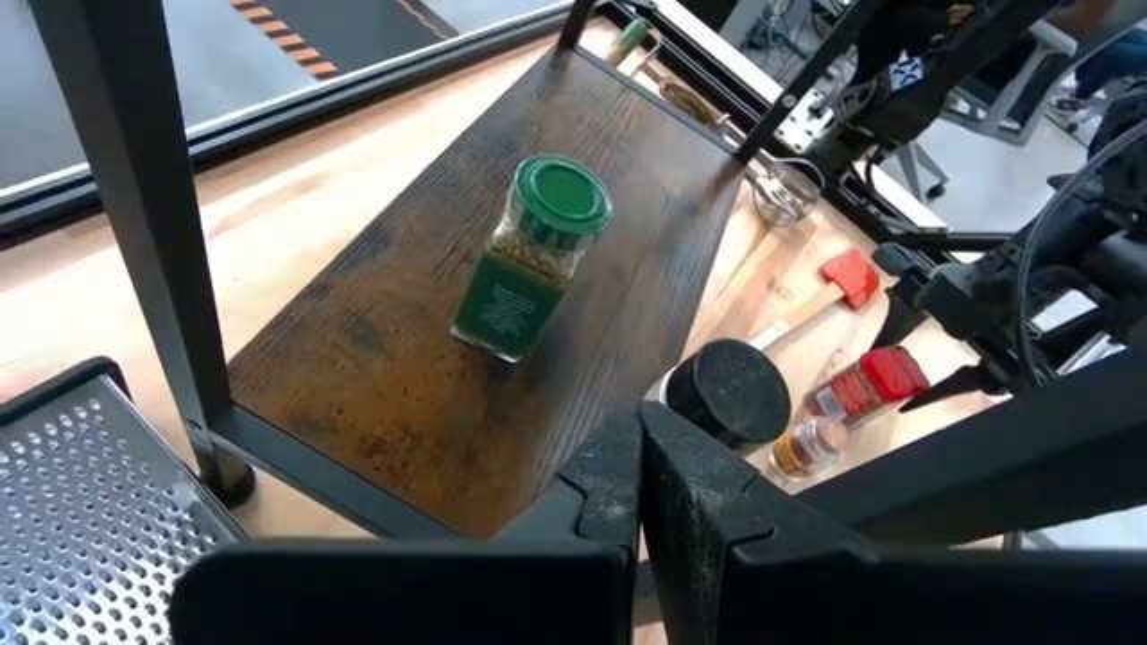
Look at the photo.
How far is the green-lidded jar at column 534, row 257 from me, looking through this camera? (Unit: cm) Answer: approx. 24.9 cm
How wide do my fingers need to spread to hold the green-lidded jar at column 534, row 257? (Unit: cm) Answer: approx. 4.1 cm
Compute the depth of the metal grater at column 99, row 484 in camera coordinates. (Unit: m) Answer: approx. 0.257 m
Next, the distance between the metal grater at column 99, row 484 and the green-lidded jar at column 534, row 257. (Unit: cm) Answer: approx. 22.0 cm
